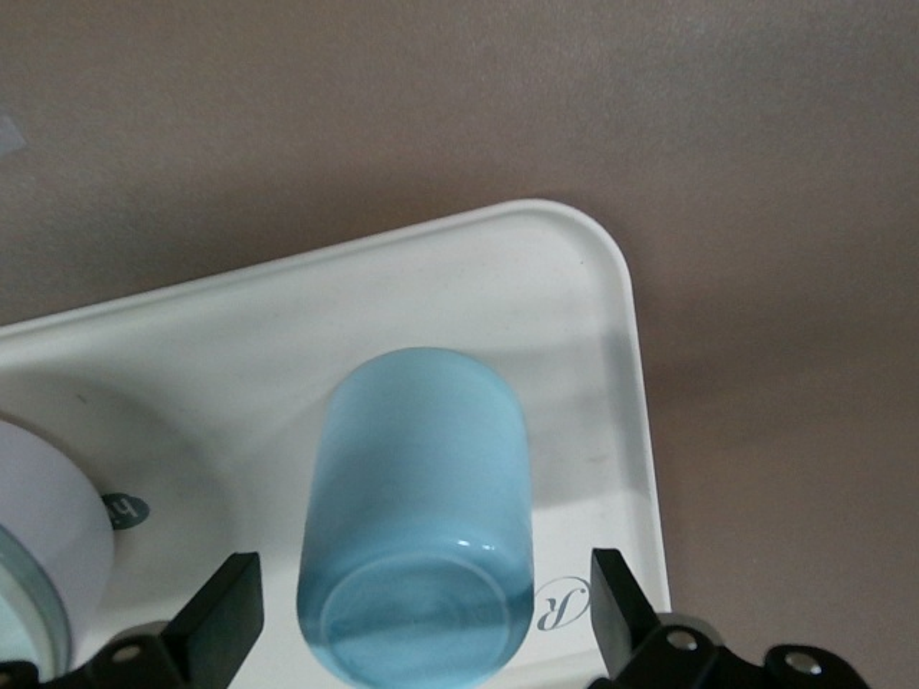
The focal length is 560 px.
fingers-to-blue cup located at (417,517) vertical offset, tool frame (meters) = 0.029 up
